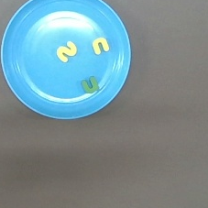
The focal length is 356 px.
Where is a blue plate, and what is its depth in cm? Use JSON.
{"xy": [41, 24], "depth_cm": 55.0}
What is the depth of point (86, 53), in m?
0.56
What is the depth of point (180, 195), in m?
0.61
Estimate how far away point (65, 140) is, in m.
0.59
